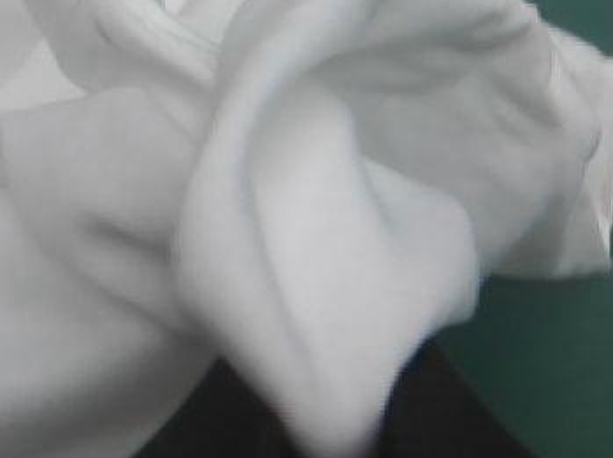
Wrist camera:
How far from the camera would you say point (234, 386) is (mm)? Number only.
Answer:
94
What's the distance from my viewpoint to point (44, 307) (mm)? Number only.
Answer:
137
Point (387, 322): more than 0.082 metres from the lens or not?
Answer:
yep
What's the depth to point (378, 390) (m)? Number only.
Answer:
0.094
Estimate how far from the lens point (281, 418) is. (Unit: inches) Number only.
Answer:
3.5
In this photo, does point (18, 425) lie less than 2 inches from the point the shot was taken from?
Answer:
nope
